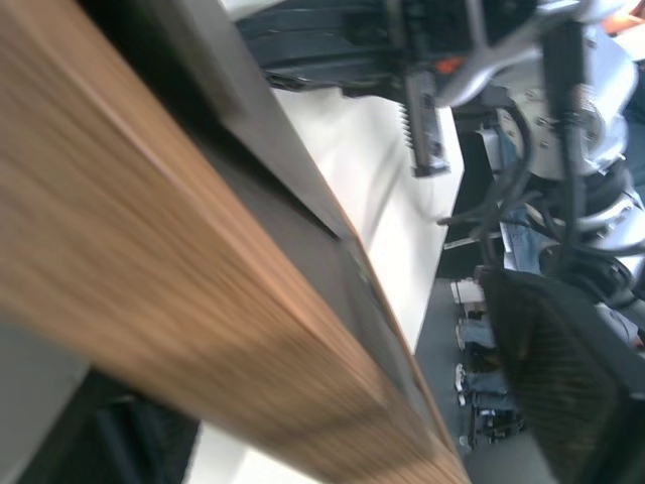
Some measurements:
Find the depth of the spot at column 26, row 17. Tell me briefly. The spot at column 26, row 17 sits 3.3 centimetres from the camera.
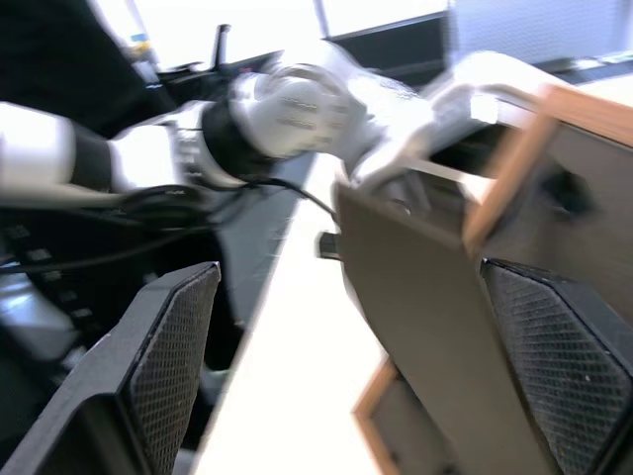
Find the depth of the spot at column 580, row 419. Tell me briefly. The spot at column 580, row 419 sits 6.6 centimetres from the camera.
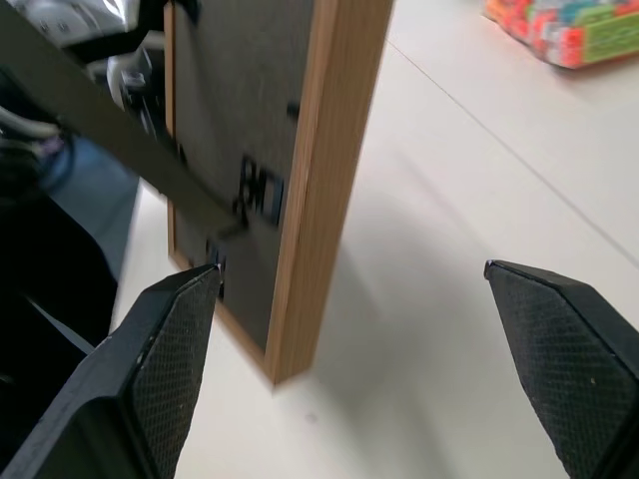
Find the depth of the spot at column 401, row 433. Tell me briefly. The spot at column 401, row 433 sits 20.6 centimetres from the camera.
